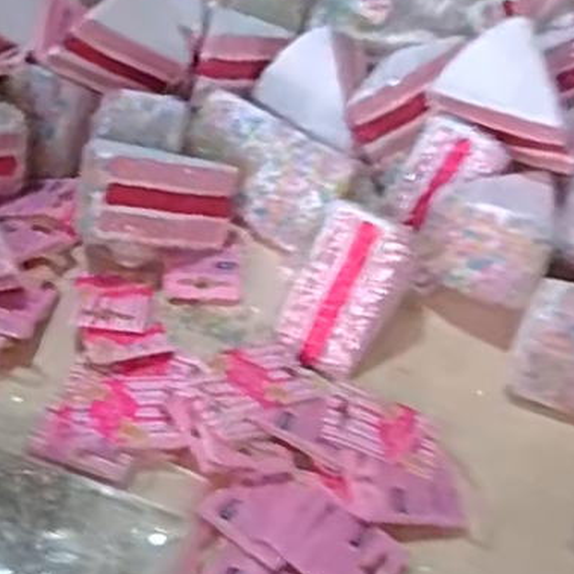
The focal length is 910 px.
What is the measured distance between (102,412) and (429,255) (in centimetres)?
20.8

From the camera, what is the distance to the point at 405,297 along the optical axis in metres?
0.560

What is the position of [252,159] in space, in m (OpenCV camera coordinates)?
(-0.022, -0.074, 0.560)

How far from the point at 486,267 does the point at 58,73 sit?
28.8 cm

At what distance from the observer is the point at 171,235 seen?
545 millimetres

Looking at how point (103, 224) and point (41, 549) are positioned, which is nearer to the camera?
point (41, 549)

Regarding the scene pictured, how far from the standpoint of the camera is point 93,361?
499 mm

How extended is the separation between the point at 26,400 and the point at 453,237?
0.830ft

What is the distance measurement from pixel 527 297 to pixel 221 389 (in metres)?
0.178

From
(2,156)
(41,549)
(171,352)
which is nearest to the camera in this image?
(41,549)

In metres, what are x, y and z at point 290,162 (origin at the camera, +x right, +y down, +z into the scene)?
(0.001, -0.072, 0.558)

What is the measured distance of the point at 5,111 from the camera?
0.572m

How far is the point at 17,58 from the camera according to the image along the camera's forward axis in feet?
1.921

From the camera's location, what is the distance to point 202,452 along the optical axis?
0.454 m

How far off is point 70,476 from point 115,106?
24.0 cm

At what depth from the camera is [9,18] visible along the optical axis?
61.1cm

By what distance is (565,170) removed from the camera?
571 mm

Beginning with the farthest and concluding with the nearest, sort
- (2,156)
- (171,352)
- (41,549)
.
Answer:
(2,156)
(171,352)
(41,549)

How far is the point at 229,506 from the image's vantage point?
44.1cm

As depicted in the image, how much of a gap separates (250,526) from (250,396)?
0.236 ft

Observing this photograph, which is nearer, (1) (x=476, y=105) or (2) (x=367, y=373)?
(2) (x=367, y=373)

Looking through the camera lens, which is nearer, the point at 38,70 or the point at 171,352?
the point at 171,352

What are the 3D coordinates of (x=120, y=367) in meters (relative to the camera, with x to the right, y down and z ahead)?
(-0.092, 0.044, 0.496)
